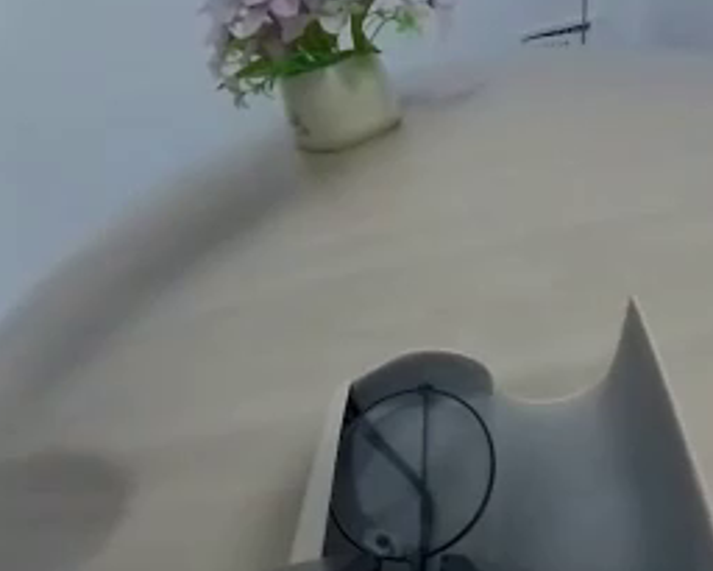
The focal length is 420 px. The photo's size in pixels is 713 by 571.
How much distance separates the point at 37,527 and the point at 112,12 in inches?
33.47

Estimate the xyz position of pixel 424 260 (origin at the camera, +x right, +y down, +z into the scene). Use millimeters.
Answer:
(37, -14, 228)

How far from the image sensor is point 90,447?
19.7 cm

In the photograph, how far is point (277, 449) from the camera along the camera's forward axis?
161 millimetres

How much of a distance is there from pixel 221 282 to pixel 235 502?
6.39 inches

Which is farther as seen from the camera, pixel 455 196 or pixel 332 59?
pixel 332 59

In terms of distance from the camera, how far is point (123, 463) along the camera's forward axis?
180mm

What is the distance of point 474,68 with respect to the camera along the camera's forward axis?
543mm

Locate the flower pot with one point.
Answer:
(321, 54)

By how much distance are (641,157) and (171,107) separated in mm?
795

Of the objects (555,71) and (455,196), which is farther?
(555,71)

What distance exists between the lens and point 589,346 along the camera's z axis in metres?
0.148

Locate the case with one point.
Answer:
[641, 488]

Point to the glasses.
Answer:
(419, 460)

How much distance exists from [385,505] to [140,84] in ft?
2.859

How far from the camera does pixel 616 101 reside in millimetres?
343

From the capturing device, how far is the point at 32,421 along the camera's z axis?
0.764ft

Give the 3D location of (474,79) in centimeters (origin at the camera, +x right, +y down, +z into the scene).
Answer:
(14.1, -26.2, 50.0)

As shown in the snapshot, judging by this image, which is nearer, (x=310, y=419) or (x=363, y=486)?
(x=363, y=486)

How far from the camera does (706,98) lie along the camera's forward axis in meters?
0.312
